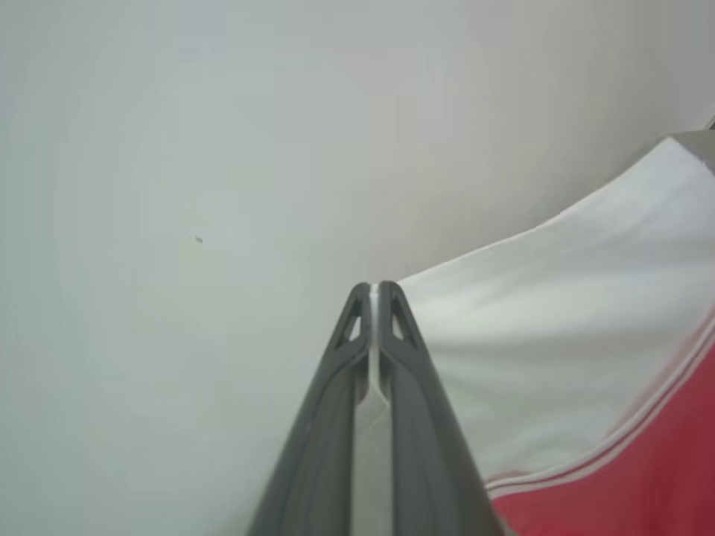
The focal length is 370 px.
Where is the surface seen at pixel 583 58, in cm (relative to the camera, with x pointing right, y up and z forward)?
(37.5, 34.9, 58.1)

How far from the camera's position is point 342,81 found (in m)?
0.402

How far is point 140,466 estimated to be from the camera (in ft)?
1.304

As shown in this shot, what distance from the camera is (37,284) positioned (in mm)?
315

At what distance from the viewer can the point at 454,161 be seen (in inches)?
19.86

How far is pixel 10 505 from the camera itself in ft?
1.119

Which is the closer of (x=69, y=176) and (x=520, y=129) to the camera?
(x=69, y=176)

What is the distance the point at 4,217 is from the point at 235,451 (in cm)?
34.7

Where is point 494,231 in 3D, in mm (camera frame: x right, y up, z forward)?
(223, 59, 580)

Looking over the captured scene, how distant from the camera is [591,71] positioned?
599 millimetres

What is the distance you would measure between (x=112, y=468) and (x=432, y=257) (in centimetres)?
47.3

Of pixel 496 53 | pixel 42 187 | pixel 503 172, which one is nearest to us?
pixel 42 187

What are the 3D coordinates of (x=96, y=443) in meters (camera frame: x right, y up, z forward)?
(-0.276, -0.186, 0.369)

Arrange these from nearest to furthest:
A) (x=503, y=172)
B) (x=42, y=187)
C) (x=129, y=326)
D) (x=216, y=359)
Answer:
(x=42, y=187) < (x=129, y=326) < (x=216, y=359) < (x=503, y=172)

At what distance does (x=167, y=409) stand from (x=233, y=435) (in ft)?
0.296

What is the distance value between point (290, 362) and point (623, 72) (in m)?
0.778

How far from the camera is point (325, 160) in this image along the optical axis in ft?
1.359

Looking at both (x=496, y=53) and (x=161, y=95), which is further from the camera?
(x=496, y=53)

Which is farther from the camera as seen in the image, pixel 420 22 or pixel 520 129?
pixel 520 129

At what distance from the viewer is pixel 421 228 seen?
50.6 centimetres

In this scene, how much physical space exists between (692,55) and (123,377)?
1219 millimetres

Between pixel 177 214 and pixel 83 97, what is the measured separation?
11.8 centimetres

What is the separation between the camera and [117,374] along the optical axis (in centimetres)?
36.4
